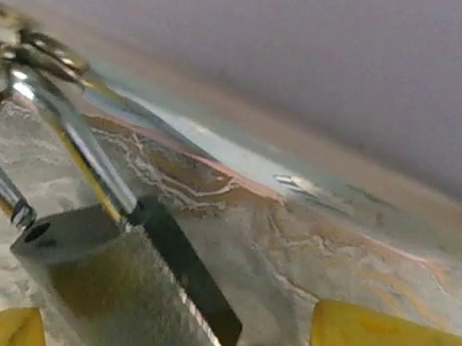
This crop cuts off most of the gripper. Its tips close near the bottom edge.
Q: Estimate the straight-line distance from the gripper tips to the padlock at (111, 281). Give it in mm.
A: 18 millimeters.
